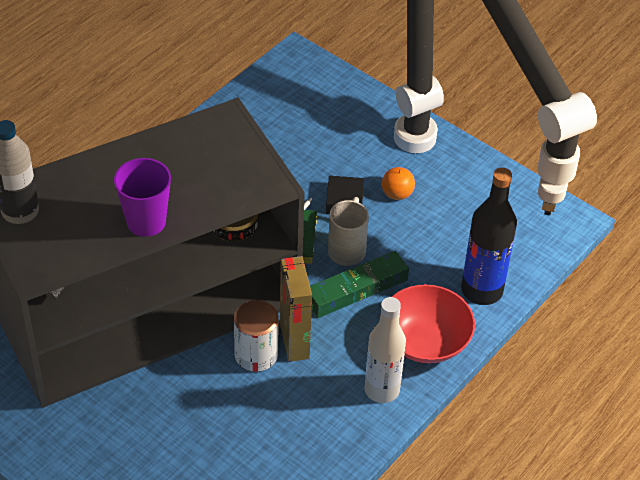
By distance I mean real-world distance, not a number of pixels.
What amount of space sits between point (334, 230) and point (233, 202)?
0.298 m

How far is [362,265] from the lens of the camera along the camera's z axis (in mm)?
2678

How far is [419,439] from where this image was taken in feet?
11.596

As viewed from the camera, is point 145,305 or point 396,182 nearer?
point 145,305

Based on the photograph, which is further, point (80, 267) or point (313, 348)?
point (313, 348)

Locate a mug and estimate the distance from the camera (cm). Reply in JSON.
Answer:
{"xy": [348, 232], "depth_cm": 265.1}

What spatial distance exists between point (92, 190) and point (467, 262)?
2.173ft

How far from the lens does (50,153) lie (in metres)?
4.088

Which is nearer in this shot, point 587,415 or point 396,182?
point 396,182

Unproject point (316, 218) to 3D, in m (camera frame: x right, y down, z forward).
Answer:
(-0.006, -0.039, 2.772)

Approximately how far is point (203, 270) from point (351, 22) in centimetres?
209.2

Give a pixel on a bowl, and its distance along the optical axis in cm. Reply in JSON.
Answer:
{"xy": [434, 323], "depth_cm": 263.8}

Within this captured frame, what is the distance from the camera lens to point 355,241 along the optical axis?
2.673 meters

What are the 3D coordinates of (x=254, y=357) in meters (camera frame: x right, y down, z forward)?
(-0.110, 0.197, 2.531)

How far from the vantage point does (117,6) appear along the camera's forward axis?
4479mm

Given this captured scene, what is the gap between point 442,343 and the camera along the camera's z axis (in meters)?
2.612

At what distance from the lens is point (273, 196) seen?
7.974 ft

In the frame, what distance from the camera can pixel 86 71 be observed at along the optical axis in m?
4.297

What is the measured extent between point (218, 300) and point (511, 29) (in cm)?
69.7
